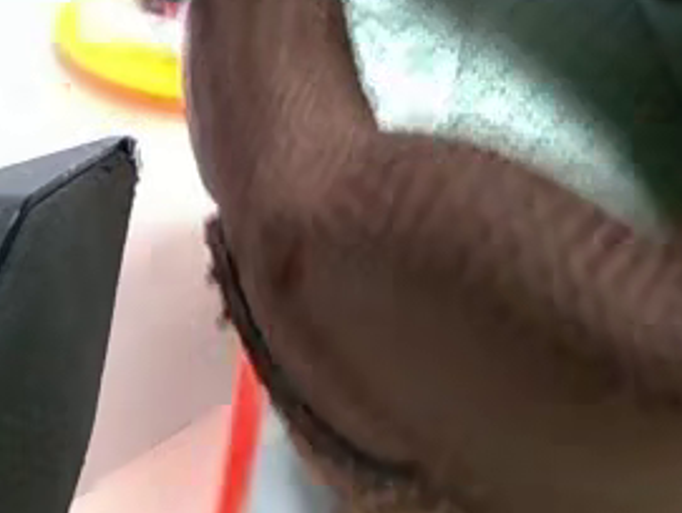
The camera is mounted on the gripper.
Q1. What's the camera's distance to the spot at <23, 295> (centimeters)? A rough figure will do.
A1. 8 centimeters

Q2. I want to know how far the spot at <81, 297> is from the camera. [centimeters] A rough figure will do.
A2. 9 centimeters

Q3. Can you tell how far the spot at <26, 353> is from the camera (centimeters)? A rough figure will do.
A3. 8 centimeters

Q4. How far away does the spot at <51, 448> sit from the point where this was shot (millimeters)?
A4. 83 millimeters

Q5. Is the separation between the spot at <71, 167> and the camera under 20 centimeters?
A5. Yes

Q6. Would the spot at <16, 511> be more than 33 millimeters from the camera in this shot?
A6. Yes

